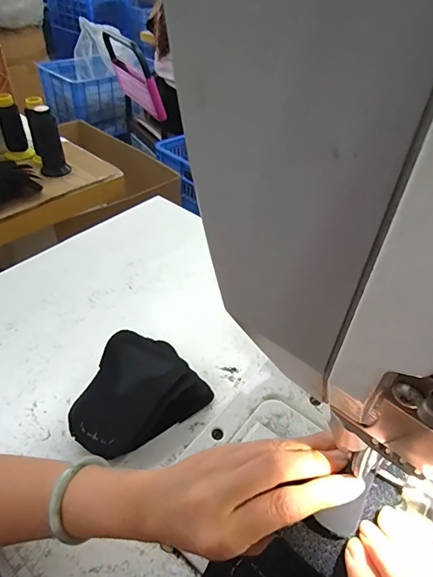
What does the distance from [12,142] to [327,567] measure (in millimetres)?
884

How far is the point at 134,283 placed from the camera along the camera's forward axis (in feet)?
1.957

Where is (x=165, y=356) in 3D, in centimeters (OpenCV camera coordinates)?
(-5.8, 7.7, 44.3)

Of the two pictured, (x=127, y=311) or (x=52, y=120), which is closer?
(x=127, y=311)

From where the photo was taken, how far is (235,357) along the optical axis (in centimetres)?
51.6

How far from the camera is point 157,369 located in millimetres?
432

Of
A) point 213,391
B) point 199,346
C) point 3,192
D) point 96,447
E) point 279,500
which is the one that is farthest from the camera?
point 3,192

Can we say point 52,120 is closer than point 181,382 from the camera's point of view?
No

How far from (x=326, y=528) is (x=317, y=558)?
15mm

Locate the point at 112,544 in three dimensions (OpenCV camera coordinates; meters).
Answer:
(-0.094, 0.230, 0.349)

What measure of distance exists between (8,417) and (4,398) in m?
0.026

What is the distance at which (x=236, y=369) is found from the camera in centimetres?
50.1

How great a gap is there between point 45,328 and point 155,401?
20.7cm

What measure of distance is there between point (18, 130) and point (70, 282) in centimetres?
42.0

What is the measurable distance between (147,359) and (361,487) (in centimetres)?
27.4

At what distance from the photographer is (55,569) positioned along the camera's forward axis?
33.1cm

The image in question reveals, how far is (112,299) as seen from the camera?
57.0 centimetres

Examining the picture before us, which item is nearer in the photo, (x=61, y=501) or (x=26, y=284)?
(x=61, y=501)

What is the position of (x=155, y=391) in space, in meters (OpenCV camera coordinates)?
(-0.065, 0.109, 0.417)

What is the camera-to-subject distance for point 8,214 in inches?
27.25

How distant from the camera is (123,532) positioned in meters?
0.262

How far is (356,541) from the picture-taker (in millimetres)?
199

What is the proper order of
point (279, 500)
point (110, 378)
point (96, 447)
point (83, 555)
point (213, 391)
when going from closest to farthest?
point (279, 500) → point (83, 555) → point (96, 447) → point (110, 378) → point (213, 391)
